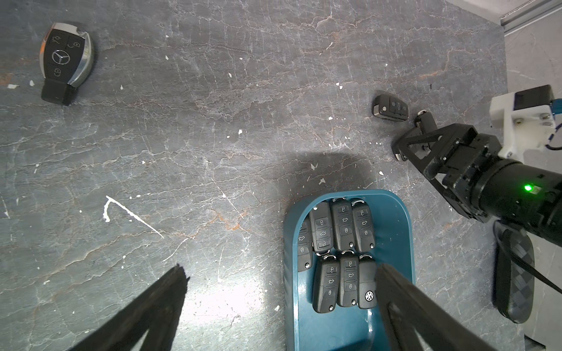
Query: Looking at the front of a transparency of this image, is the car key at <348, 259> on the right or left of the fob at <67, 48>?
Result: right
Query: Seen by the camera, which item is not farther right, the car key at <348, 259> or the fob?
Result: the fob
